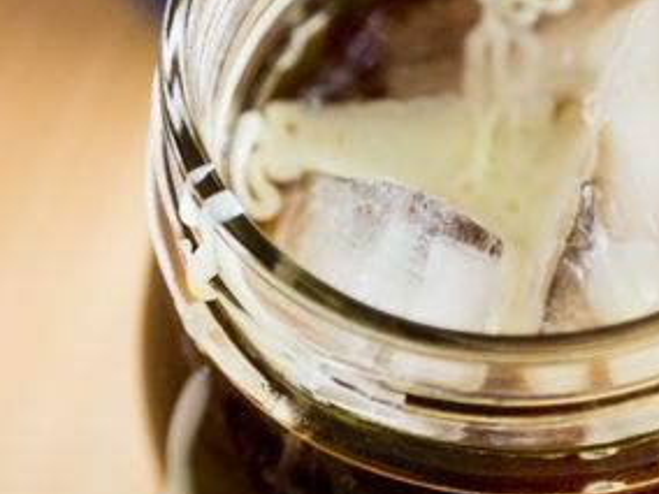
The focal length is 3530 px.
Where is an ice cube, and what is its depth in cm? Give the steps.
Position in the image: (451, 170)
Endpoints: (258, 112), (574, 212)
Apparent size = √((574 - 258)² + (212 - 112)²) = 331 px
Physical size ≈ 3.7 cm
Distance = focal length · physical size / apparent size = 3530 · 3.7 / 331 = 39.5 cm
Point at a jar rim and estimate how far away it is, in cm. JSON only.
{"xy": [611, 339], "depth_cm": 33.8}
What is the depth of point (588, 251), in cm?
37.1
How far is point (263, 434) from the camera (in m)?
0.371
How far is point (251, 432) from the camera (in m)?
0.372
